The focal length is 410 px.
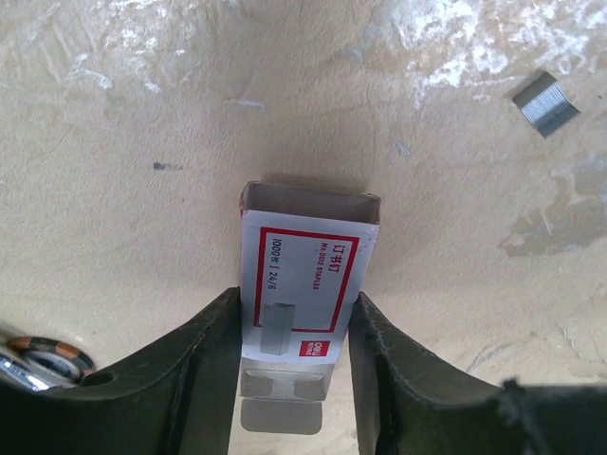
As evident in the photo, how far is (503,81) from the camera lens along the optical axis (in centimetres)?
10.3

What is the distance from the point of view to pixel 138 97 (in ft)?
0.356

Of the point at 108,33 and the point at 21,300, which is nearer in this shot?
the point at 108,33

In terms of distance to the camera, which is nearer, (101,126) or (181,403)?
(181,403)

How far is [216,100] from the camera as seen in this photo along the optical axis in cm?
10.8

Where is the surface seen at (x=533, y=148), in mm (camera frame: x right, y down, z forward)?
(66, -23, 114)

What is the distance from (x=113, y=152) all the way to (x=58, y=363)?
119 millimetres

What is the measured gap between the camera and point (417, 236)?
13.6cm

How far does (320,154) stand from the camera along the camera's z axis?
0.387 ft

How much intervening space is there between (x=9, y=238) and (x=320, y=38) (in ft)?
0.407

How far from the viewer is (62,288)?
158 mm

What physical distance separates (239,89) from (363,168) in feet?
0.136

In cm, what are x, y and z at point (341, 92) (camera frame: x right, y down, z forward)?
(1.0, -3.5, 10.6)

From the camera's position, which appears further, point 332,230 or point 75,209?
point 75,209

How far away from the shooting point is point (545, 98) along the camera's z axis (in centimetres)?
10.4

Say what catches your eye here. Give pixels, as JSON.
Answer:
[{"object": "small clear staple box", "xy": [308, 275]}]

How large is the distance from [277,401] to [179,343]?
88 millimetres

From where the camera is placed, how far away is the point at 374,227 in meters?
0.108
